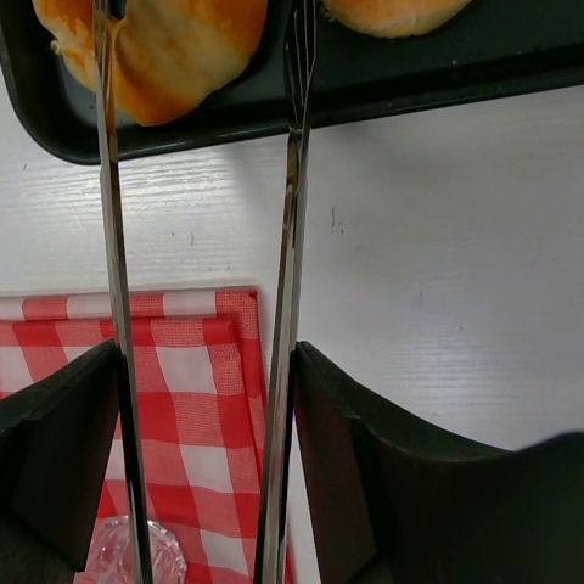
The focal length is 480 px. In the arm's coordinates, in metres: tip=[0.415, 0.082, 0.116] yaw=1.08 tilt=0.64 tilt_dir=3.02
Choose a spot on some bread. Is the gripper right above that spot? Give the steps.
Bread: at (178, 49)
Going straight down, the gripper lands at: (264, 275)
Offset right in the image: about -0.030 m
Offset up in the image: about 0.099 m
Image right, in the arm's axes = (cos(yaw), sin(yaw)) = (cos(1.08), sin(1.08)) = (0.471, 0.882)
Image up, in the arm's axes = (-sin(yaw), cos(yaw)) = (-0.882, 0.471)
Move = offset right * image right + offset up * image up = -0.030 * (0.471, 0.882) + 0.099 * (-0.882, 0.471) = (-0.101, 0.020) m
Goal = tip + move = (0.415, 0.082) + (-0.101, 0.020) = (0.314, 0.102) m
Length of the move = sqrt((-0.101)^2 + 0.020^2) = 0.103 m
Lined up (within 0.02 m)? 0.103 >= 0.02, so no
